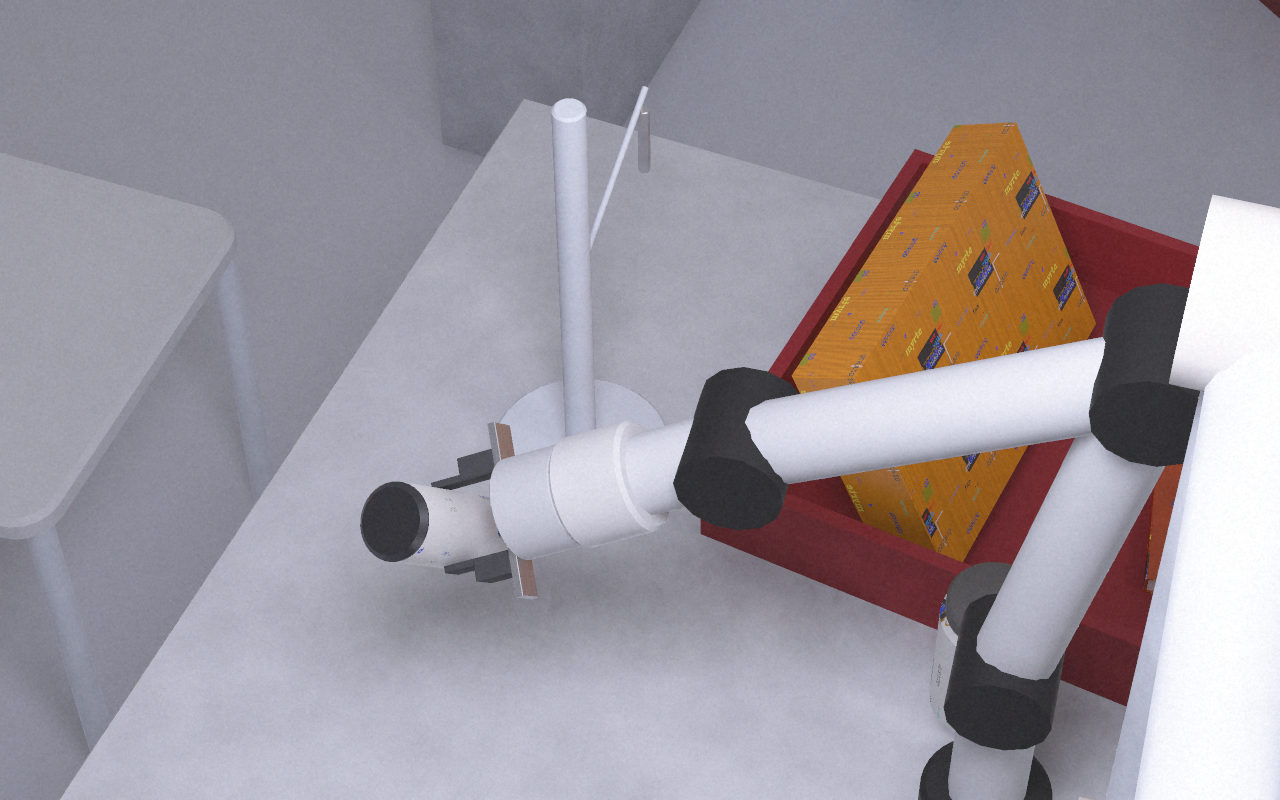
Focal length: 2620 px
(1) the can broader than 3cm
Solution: yep
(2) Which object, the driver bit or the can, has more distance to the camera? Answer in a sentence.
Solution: The farther one is the driver bit.
